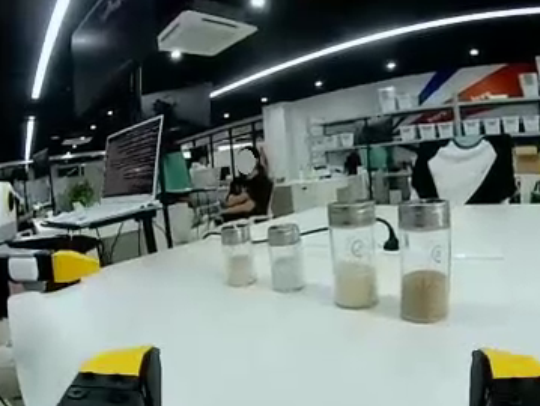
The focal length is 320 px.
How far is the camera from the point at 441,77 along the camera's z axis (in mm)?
4474

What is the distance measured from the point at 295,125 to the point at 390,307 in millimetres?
5680

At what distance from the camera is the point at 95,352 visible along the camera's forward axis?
0.947ft

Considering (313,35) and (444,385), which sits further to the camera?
(313,35)

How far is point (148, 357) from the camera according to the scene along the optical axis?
3.88 inches

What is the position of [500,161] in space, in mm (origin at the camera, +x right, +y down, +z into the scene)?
(805, -155, 901)

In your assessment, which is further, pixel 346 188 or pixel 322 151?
pixel 322 151

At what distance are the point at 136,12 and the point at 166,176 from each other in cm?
138.5

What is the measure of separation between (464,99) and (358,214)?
521.7 cm

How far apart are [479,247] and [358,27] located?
13.793 feet

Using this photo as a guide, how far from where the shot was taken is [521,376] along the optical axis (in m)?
0.063

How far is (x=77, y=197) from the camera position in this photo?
2.780 metres

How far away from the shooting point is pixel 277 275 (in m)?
0.434

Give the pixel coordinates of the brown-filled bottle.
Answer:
(423, 262)

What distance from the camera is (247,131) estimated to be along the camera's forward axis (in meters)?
5.940

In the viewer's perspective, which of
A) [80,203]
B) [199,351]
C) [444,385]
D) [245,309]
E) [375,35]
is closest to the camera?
[444,385]

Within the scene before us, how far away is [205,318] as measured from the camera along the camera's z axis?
0.372 m

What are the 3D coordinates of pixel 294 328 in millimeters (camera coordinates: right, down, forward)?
(23, 135, 322)
